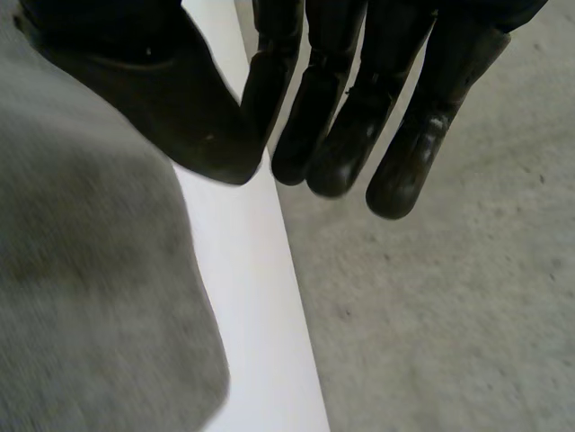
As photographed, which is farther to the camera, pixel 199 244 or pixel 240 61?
pixel 240 61

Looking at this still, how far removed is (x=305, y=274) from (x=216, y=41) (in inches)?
17.73

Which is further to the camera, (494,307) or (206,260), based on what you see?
(494,307)

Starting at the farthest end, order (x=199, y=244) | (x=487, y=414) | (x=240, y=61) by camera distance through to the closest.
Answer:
1. (x=240, y=61)
2. (x=487, y=414)
3. (x=199, y=244)

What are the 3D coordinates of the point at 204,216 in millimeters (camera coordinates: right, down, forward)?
(-92, 4, 410)

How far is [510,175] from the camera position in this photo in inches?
21.85

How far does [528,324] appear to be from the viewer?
0.519 m

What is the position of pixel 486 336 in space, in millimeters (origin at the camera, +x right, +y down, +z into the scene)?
(309, 188, 537)

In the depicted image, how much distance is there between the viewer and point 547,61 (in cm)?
55.8

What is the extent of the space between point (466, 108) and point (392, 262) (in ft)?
0.944

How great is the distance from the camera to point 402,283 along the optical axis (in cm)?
59.0

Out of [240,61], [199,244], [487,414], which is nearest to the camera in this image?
[199,244]

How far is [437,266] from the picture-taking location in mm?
575

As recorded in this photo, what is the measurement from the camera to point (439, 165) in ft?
1.954

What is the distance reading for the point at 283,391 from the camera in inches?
18.86

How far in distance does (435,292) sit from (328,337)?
7.70 inches

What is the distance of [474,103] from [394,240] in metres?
0.264

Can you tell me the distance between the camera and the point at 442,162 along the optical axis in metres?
0.594

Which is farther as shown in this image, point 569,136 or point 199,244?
point 569,136

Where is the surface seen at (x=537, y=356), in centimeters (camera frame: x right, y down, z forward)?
(36.9, 20.9, 51.0)

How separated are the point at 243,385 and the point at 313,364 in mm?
248

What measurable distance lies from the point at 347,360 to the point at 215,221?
354mm

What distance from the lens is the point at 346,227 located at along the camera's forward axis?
25.13 inches
